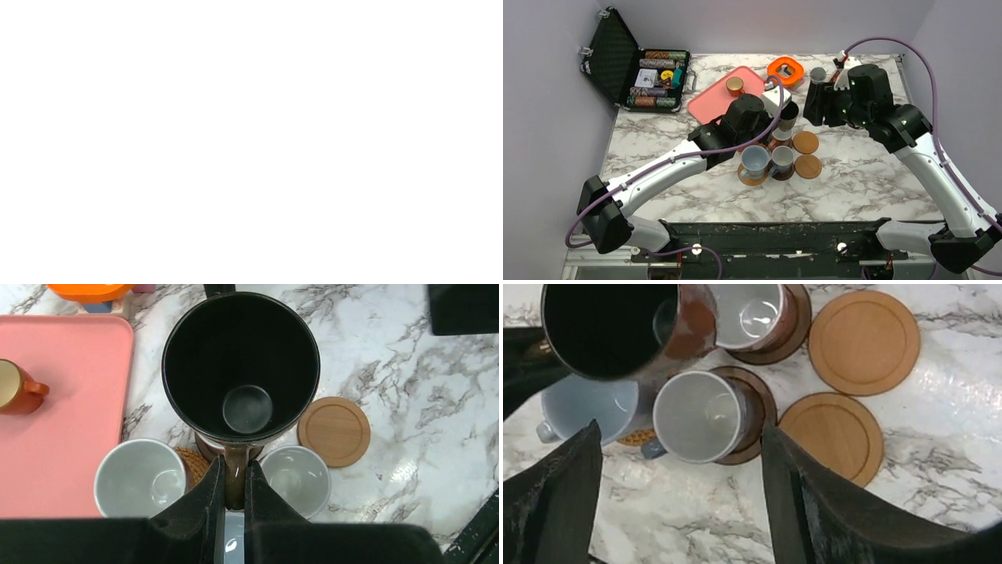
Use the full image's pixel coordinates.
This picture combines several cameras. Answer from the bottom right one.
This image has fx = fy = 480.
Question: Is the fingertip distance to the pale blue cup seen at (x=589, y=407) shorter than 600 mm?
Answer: yes

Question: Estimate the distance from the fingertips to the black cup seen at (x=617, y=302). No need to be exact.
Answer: I'd put it at 121 mm.

